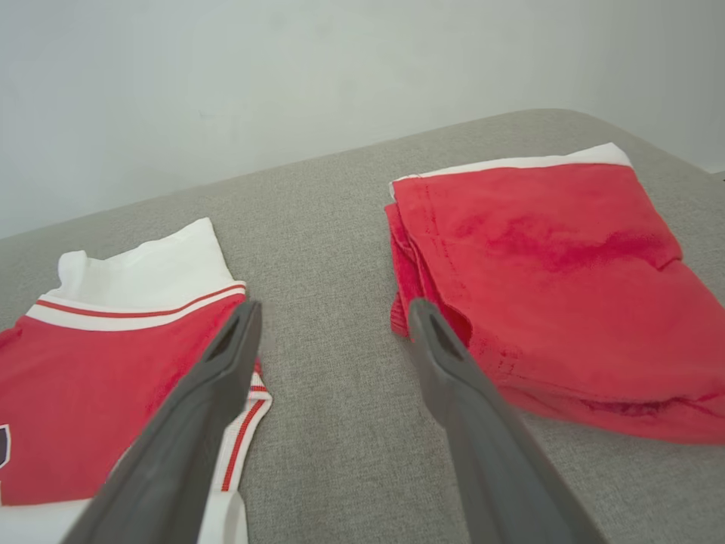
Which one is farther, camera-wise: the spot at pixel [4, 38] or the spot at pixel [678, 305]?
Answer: spot at pixel [4, 38]
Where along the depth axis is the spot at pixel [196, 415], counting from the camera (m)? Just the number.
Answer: 0.069
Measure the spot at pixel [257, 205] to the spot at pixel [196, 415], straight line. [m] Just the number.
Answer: 0.293
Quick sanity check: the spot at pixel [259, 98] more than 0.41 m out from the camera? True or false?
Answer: true
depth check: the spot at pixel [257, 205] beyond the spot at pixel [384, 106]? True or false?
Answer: false
